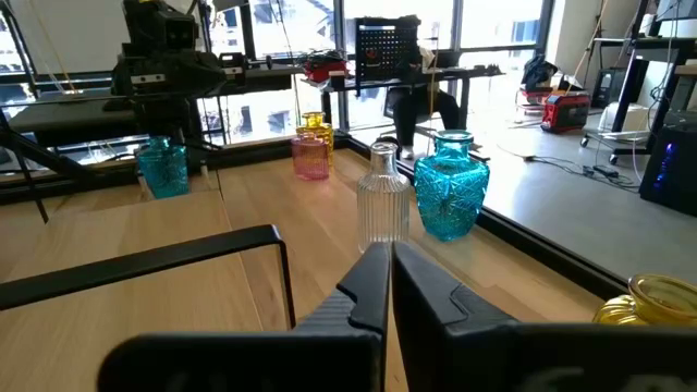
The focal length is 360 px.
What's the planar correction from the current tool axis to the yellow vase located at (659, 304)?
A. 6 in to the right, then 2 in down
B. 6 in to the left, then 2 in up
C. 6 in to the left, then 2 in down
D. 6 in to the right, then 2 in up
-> A
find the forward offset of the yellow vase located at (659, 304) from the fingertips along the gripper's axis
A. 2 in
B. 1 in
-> A
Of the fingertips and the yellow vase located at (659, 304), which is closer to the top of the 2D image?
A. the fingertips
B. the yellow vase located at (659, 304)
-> A
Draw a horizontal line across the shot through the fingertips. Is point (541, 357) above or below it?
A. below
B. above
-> A
